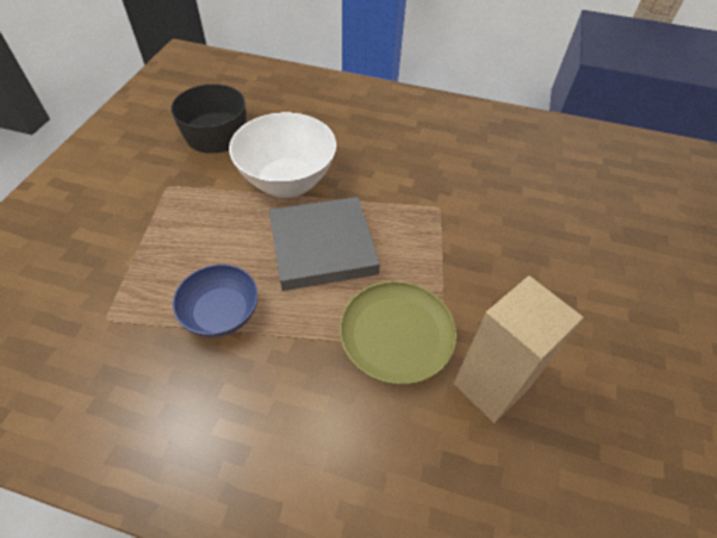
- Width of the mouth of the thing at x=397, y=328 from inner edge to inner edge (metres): 0.16 meters
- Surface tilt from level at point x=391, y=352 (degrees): 0 degrees
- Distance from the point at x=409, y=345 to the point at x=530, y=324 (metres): 0.21 meters
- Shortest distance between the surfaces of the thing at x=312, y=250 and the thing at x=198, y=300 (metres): 0.03 meters
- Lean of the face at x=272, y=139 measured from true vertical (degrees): 30 degrees
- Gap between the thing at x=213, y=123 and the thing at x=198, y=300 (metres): 0.29 meters
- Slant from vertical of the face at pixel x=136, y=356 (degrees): 90 degrees
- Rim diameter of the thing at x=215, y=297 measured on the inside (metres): 0.11 meters
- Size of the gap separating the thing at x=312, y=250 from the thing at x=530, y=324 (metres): 0.20 meters
